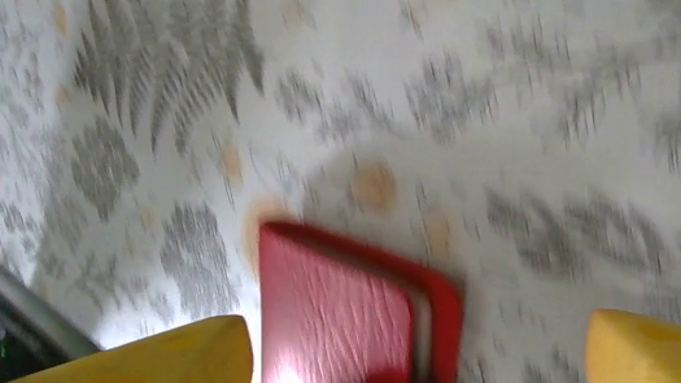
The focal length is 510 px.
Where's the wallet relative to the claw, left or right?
For the wallet, it's left.
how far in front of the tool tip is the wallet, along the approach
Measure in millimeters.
Around 48 mm forward.
